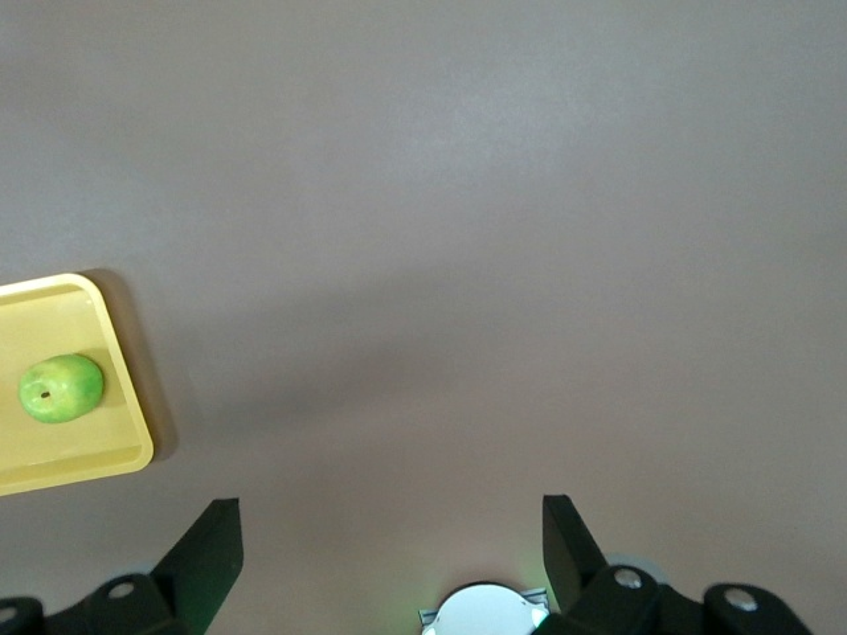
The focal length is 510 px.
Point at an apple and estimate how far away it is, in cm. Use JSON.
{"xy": [60, 389], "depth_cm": 59.1}
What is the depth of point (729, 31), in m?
0.557
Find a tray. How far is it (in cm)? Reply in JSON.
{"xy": [50, 316], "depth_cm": 63.6}
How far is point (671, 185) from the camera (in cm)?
59.6
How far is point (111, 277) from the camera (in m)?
0.629
